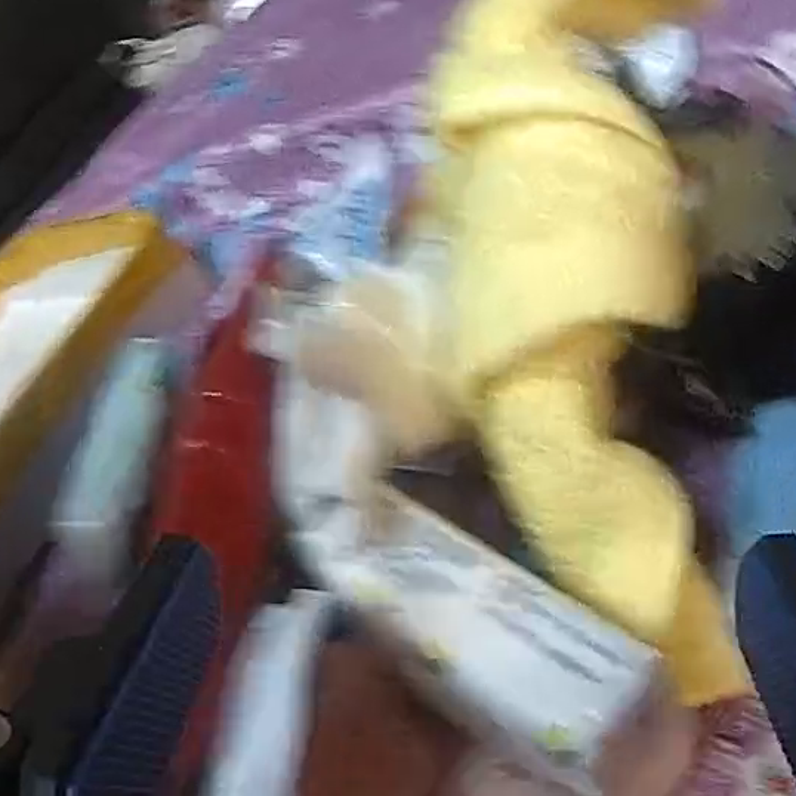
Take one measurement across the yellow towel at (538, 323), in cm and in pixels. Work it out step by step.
Real span ≈ 4.3 cm
Opposite edges: (448, 328), (683, 317)
Span in the image = √((683 − 448)² + (328 − 317)²) = 235 px
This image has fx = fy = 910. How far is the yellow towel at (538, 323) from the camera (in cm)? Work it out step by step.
Depth = focal length × real span / span in the image = 910 × 4.3 / 235 = 16.7 cm
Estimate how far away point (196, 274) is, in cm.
37.9
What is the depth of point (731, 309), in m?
0.189
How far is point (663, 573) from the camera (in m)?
0.160
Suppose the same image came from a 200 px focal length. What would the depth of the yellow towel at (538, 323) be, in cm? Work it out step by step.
Depth = focal length × real span / span in the image = 200 × 4.3 / 235 = 3.7 cm
